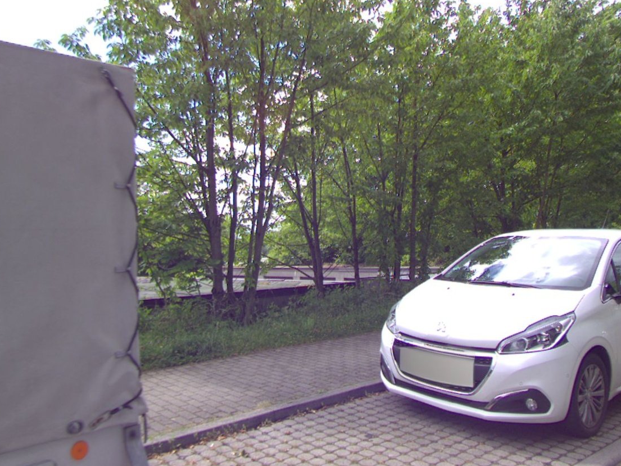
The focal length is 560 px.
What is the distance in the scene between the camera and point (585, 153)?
13341 mm

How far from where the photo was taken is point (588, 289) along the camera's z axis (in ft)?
14.2

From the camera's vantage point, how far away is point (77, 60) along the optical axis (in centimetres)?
192

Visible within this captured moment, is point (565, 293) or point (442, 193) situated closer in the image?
point (565, 293)

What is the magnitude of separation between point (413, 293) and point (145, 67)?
3.56 metres

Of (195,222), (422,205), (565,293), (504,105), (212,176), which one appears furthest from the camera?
(504,105)

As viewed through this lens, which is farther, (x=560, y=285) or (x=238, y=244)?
(x=238, y=244)

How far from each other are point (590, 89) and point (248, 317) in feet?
28.4

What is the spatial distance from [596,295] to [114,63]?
12.5 ft

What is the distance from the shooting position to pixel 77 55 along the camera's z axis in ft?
6.35

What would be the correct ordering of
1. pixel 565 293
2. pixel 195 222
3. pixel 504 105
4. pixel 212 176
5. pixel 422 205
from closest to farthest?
pixel 565 293, pixel 195 222, pixel 212 176, pixel 422 205, pixel 504 105

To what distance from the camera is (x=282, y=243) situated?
11.2 metres

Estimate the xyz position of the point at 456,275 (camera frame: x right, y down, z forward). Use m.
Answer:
(1.41, 0.39, 5.50)

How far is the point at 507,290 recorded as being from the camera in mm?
4540

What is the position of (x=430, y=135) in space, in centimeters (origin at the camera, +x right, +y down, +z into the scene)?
(245, -192, 1152)

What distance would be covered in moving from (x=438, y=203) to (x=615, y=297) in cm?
967

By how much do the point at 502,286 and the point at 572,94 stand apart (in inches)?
381

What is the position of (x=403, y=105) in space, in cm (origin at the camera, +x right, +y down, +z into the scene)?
(165, -218, 1003)

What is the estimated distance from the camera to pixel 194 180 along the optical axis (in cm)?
965

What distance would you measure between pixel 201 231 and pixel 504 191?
345 inches

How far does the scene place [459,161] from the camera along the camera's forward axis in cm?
1214

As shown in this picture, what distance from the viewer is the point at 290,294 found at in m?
11.6

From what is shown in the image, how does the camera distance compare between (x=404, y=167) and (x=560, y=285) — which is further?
(x=404, y=167)
